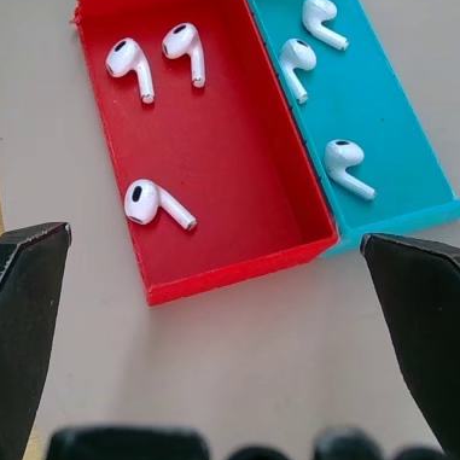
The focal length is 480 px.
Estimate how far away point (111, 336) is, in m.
0.195
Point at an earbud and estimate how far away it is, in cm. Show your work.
Position in the image: (124, 57)
Edges: (111, 48), (151, 82)
Apparent size = sqrt((151 - 111)**2 + (82 - 48)**2) = 52 px
Real size ~ 2.4 cm
Distance = focal length * real size / apparent size = 480 * 2.4 / 52 = 22.2 cm
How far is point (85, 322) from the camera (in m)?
0.196
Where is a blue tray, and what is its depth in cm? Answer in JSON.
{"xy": [357, 103], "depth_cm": 23.9}
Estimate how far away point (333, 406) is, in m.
0.189
